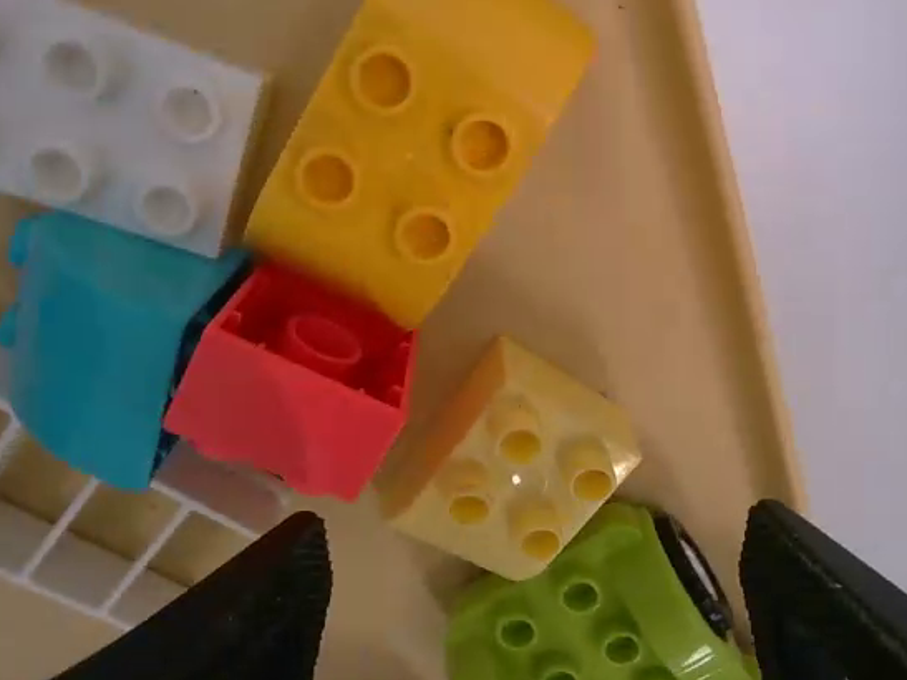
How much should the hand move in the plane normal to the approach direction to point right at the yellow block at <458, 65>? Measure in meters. Left 0.011 meters / up 0.063 meters.
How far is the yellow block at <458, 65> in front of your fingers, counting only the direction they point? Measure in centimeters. 2.8 centimeters.
